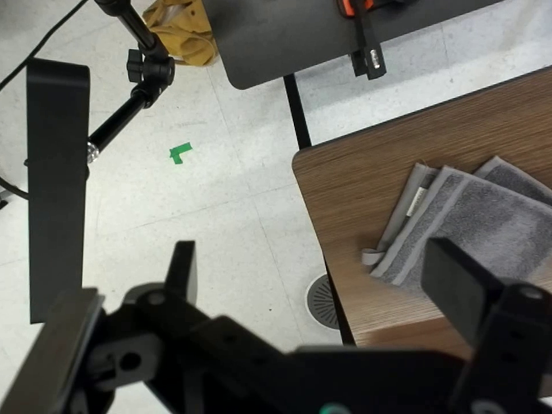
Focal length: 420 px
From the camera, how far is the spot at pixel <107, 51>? Depth: 1.259 m.
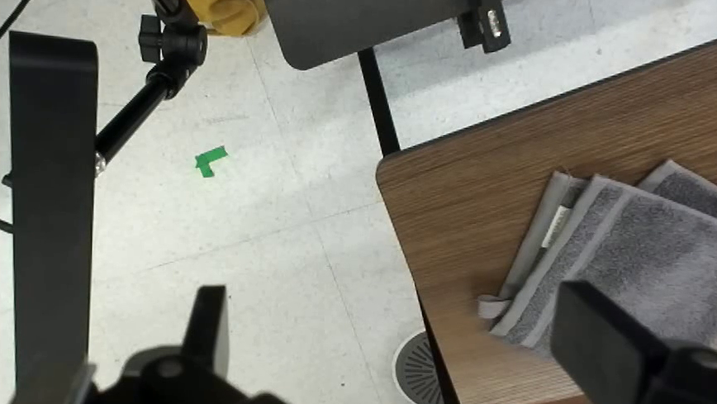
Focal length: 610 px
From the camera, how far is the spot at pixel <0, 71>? Depth: 1.326 m.
